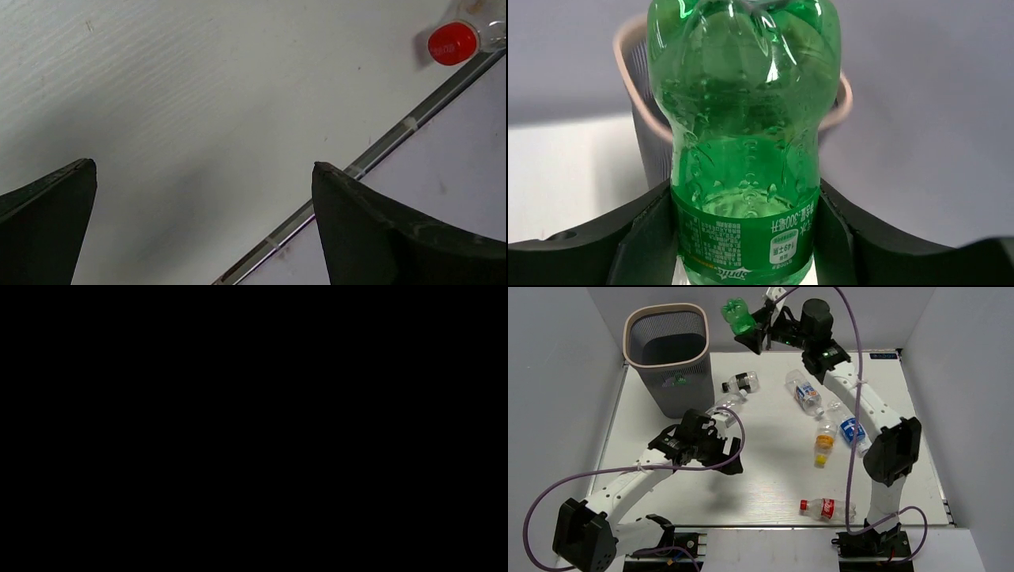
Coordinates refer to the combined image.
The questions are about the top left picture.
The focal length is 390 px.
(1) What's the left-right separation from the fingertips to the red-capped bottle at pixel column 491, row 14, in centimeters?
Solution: Should be 21.0 centimeters right.
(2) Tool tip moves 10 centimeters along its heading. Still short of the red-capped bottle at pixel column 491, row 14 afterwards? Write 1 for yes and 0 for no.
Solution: 1
